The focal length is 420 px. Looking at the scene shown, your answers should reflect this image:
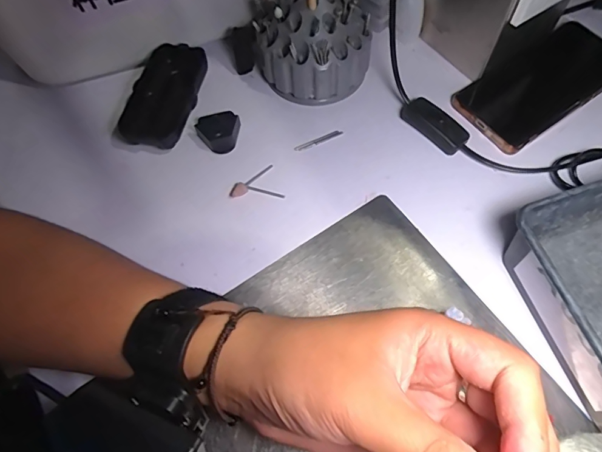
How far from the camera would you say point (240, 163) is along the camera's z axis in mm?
368

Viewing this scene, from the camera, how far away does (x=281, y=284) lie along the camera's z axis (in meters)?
0.318

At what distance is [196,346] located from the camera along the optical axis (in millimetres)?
215

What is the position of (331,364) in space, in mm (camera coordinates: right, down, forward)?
(13, 60, 180)

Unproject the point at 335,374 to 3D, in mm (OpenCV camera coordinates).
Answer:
(15, 63, 175)

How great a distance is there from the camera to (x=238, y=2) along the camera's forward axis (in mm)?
400

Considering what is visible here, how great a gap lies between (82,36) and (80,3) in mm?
38

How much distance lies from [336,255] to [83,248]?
0.175m

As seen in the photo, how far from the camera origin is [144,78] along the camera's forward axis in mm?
388

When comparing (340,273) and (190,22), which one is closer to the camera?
(340,273)

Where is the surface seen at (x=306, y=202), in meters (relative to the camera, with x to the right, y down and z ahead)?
(0.004, -0.020, 0.349)

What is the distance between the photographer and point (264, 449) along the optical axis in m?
0.267

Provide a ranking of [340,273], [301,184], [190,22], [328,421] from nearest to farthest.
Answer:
[328,421]
[340,273]
[301,184]
[190,22]

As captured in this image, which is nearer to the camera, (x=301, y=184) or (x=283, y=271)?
(x=283, y=271)

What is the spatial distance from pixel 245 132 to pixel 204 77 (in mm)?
72

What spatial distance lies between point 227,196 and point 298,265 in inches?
3.39

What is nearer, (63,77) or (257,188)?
(257,188)

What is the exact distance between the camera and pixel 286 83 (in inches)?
14.93

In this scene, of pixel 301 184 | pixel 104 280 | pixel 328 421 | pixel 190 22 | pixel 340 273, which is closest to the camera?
pixel 328 421

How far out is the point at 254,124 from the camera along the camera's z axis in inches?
15.21

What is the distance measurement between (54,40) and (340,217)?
0.956ft

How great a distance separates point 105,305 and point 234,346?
0.268 feet

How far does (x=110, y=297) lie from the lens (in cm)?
23.9
